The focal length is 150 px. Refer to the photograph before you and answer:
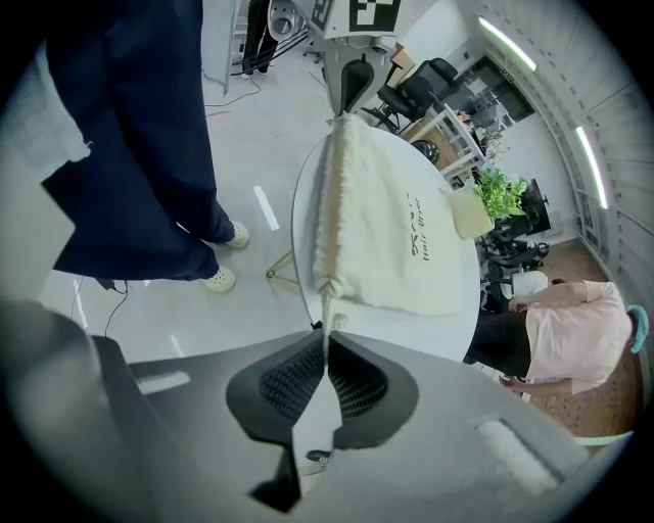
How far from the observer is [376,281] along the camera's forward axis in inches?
5.90

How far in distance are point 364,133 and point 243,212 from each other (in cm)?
77.1

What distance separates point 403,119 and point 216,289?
2820 mm

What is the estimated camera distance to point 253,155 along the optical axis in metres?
0.849

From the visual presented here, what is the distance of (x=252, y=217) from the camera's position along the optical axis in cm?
79.1

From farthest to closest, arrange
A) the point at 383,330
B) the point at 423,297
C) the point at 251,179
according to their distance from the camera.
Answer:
the point at 251,179 → the point at 423,297 → the point at 383,330

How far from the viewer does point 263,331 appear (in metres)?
0.699

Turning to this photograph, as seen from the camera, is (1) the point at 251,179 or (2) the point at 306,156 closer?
(1) the point at 251,179

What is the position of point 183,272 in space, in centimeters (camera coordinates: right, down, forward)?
(-49.3, 6.4, 42.5)

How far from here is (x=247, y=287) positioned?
2.353 ft

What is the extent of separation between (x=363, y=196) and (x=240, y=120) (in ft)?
4.420

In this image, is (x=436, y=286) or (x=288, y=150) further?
(x=288, y=150)

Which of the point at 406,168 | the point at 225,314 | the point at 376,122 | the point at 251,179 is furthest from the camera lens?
the point at 376,122

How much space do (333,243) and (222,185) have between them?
3.057 ft

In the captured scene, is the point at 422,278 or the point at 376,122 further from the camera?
the point at 376,122

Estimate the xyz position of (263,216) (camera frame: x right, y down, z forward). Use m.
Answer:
(-0.346, -0.212, 0.815)

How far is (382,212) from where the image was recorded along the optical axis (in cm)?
17.6

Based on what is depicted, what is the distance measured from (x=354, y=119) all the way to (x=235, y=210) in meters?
0.783

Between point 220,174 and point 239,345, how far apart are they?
3.112 feet

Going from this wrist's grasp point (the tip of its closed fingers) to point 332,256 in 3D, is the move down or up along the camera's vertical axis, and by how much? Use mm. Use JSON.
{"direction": "up", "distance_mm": 51}

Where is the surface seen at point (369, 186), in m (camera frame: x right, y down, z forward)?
(0.053, -0.081, 0.173)

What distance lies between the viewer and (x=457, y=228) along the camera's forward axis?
0.986ft

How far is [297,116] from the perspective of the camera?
1.066 m

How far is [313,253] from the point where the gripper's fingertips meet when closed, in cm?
6.5

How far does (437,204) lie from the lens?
27.3 cm

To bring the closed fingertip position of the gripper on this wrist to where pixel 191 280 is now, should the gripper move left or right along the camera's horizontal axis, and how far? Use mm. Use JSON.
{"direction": "left", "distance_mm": 567}

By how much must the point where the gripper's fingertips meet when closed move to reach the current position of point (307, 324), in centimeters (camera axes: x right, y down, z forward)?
(-9.1, 32.7, 68.2)
